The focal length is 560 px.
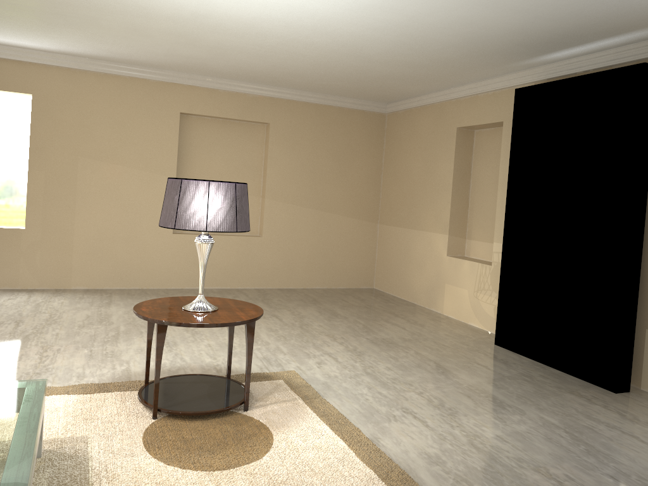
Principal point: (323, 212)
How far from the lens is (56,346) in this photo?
3812 millimetres

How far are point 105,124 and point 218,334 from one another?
9.05 ft

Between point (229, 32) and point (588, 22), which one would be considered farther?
point (229, 32)

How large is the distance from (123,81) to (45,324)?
2722 mm

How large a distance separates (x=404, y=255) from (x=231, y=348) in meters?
3.67

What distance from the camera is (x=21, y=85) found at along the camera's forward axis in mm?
5515

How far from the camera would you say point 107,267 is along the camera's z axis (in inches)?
233

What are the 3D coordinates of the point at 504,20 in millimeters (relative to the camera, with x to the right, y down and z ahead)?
(1171, -1247, 3633)

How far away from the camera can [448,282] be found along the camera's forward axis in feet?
19.0

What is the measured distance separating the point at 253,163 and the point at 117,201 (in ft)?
5.23

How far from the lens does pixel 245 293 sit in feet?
20.5

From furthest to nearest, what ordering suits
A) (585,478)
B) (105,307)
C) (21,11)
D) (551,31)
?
(105,307) > (21,11) > (551,31) > (585,478)

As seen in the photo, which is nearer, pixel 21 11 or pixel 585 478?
pixel 585 478

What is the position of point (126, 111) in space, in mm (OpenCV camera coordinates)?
(-2085, -1068, 5908)

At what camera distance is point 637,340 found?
381cm

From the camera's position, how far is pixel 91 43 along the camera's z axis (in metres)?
5.06

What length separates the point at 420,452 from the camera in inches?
102

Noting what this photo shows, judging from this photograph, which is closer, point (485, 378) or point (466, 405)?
point (466, 405)

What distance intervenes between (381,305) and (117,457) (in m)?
4.02

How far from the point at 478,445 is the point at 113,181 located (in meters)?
4.58

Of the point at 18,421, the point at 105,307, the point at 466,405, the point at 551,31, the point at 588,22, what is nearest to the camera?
the point at 466,405

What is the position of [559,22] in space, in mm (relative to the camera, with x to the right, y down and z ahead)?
(1507, -1221, 3592)

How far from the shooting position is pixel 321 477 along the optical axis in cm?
228
